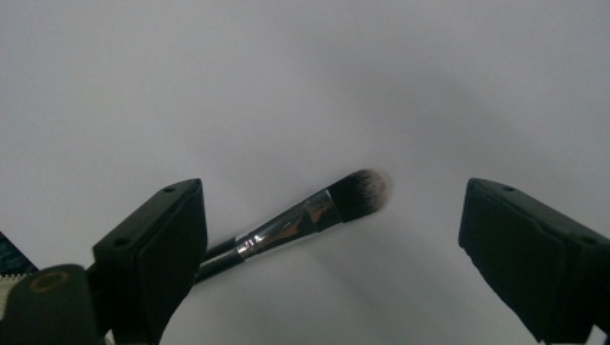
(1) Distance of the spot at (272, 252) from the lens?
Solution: The camera is 141 mm from the spot at (272, 252).
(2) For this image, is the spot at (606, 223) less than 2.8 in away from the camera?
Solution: no
